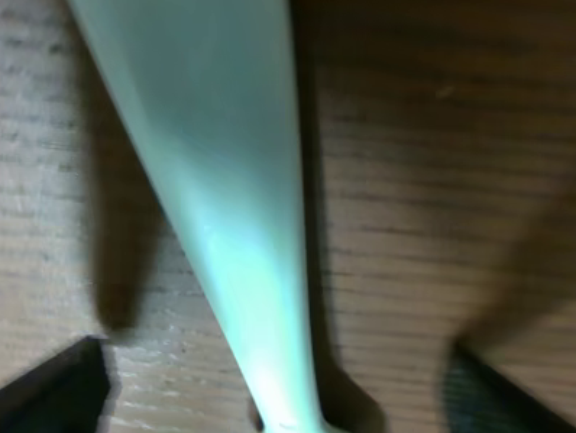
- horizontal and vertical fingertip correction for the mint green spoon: 0.9 centimeters to the left; 6.9 centimeters up
